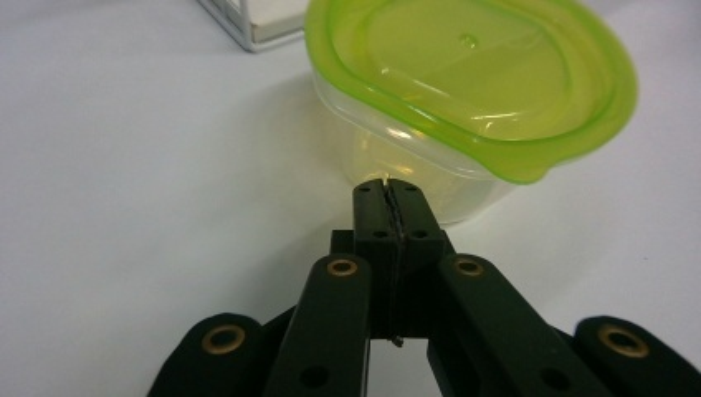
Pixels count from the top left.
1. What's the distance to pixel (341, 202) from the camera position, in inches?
Around 5.7 in.
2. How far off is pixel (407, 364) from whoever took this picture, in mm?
Around 113 mm.
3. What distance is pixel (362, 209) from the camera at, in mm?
Around 91 mm.
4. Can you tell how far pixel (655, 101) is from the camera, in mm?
Around 205 mm.
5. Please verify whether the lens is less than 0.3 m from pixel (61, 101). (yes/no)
Yes.
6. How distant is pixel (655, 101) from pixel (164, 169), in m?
Around 0.263 m.
